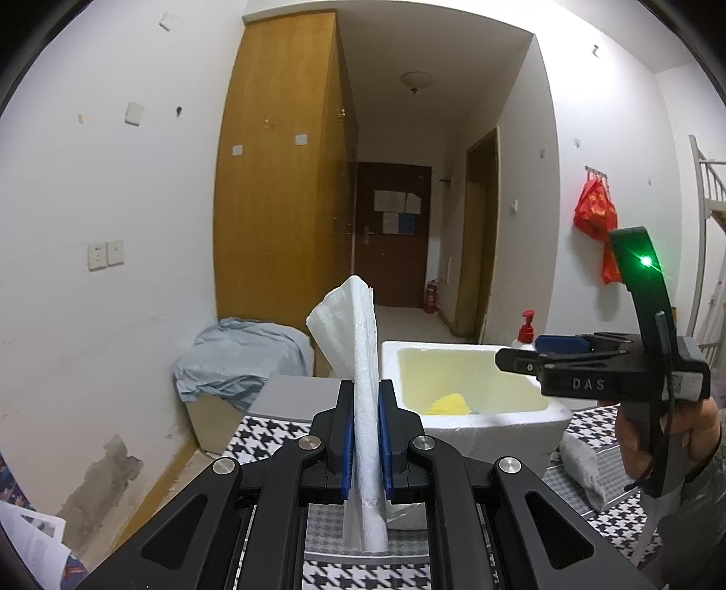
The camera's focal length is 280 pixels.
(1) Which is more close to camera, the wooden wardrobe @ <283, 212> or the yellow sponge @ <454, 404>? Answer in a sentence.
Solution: Depth-wise, of the wooden wardrobe @ <283, 212> and the yellow sponge @ <454, 404>, the nearer is the yellow sponge.
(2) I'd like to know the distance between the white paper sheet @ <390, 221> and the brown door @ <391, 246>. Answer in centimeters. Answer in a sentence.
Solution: The direct distance between the white paper sheet @ <390, 221> and the brown door @ <391, 246> works out to 34.4 centimetres.
